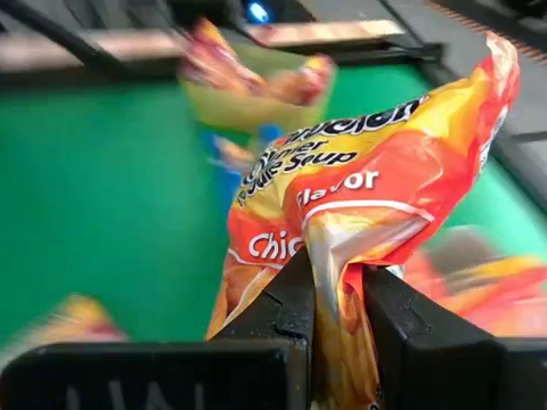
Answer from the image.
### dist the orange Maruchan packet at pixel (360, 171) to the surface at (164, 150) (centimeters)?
approx. 44 cm

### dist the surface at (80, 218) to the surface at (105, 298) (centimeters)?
approx. 11 cm

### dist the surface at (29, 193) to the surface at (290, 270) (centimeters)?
approx. 46 cm

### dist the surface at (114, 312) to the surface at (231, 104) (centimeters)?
approx. 28 cm

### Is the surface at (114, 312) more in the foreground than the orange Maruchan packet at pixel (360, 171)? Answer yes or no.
no

